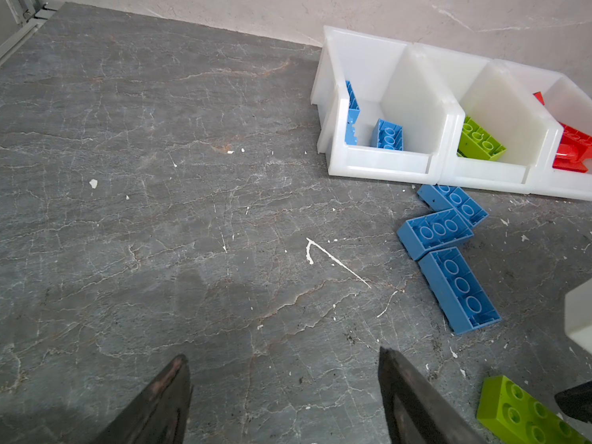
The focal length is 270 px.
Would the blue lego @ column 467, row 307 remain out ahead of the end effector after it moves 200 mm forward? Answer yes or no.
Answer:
no
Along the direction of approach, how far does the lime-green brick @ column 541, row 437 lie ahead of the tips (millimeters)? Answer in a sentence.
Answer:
Depth-wise, along the approach, the lime-green brick @ column 541, row 437 lies in front of the fingers by 34 mm.
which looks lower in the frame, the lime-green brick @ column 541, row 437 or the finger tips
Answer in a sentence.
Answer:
The lime-green brick @ column 541, row 437 is lower in the frame.
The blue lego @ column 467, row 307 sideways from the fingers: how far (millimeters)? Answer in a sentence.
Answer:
The lateral shift required before the jaws line up with the blue lego @ column 467, row 307 is 147 mm right.
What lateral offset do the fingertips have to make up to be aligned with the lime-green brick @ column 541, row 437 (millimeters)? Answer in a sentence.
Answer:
The lateral move that lines the hand up with the lime-green brick @ column 541, row 437 is 168 mm right.
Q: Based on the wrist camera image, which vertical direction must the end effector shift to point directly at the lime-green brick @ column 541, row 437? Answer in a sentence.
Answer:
For the jaws to point directly at the lime-green brick @ column 541, row 437, the camera frame direction is down.
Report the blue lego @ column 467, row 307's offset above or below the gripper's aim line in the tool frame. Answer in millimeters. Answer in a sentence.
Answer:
The up/down move of the end effector in its own frame that lines it up with the blue lego @ column 467, row 307 is 67 mm down.
